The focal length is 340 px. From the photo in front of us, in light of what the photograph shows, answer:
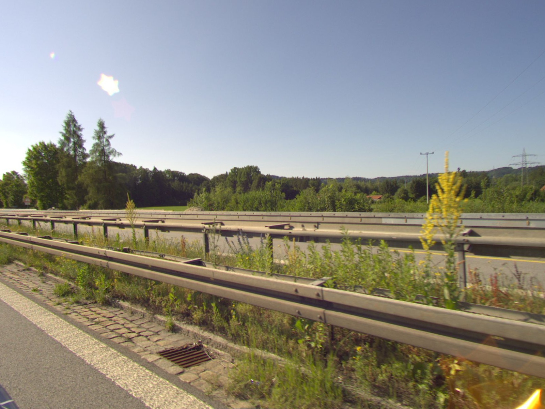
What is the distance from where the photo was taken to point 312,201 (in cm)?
2138

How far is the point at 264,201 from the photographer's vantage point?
2285 cm

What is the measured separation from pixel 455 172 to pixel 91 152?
50464 mm

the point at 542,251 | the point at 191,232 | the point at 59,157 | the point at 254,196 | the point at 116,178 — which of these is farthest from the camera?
the point at 59,157

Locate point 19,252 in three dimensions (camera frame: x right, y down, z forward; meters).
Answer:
(-7.12, 1.30, 9.09)

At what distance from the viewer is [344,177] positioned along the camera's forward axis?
20.1m

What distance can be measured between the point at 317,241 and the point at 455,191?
2.06m

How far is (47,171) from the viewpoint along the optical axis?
5365cm

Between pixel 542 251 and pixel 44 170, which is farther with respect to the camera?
pixel 44 170

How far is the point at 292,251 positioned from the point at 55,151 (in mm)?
61006

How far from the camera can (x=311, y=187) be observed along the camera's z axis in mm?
21573

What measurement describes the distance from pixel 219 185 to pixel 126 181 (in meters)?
24.2

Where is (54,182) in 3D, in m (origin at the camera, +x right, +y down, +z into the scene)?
(-36.63, -3.60, 54.74)

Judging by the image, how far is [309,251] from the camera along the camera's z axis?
7.76 metres

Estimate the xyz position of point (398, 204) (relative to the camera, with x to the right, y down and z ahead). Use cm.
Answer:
(634, 1, 1778)

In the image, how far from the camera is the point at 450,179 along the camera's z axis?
7.83ft

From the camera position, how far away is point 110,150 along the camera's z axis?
45.5 meters

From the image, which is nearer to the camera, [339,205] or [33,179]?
[339,205]

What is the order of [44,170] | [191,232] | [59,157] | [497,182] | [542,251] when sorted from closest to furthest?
[542,251], [191,232], [497,182], [59,157], [44,170]

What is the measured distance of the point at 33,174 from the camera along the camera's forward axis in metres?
52.6

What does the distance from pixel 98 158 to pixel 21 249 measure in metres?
38.7

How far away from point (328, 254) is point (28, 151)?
64674mm

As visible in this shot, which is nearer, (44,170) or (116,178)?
(116,178)
